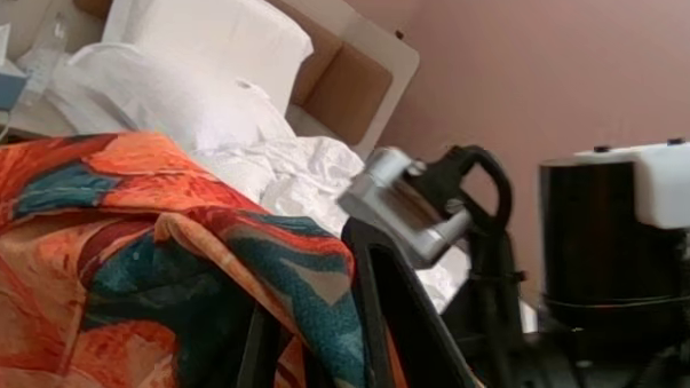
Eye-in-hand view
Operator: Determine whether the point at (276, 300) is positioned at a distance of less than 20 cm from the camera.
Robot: Yep.
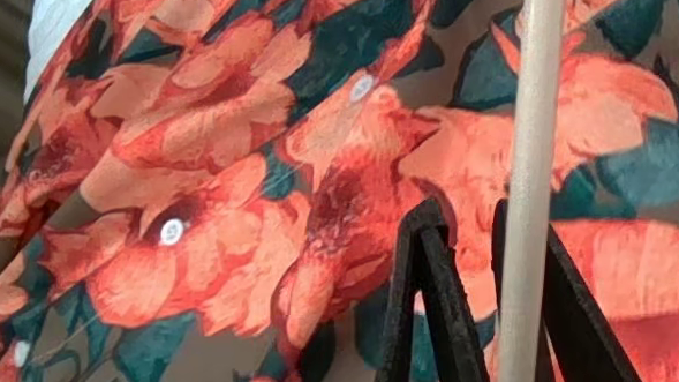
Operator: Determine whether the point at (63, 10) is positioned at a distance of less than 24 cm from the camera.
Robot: Nope.
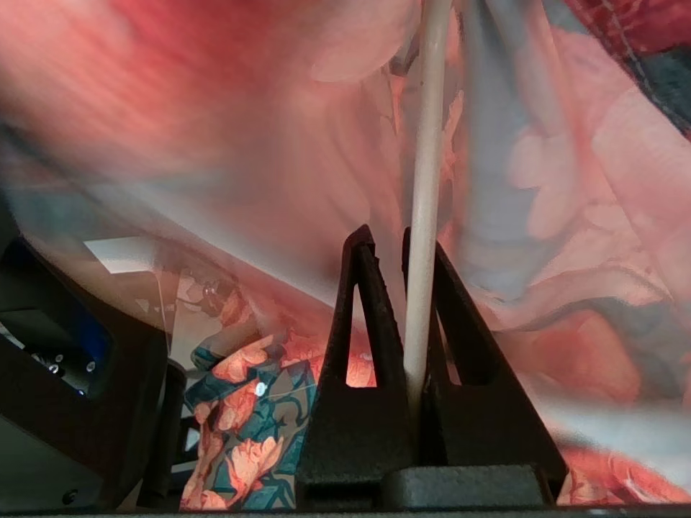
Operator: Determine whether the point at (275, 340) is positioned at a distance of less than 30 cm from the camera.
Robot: Nope.
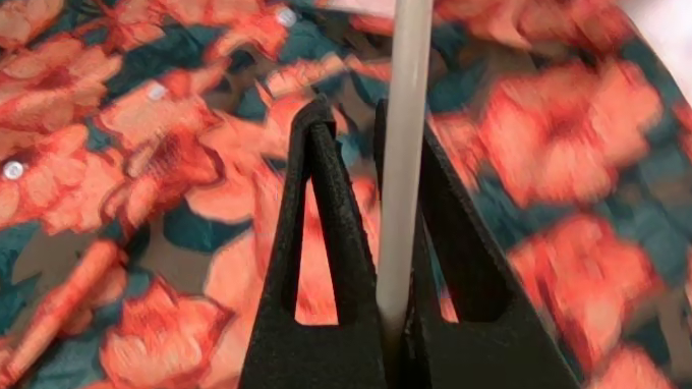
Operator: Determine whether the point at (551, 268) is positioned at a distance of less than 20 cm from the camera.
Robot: Nope.
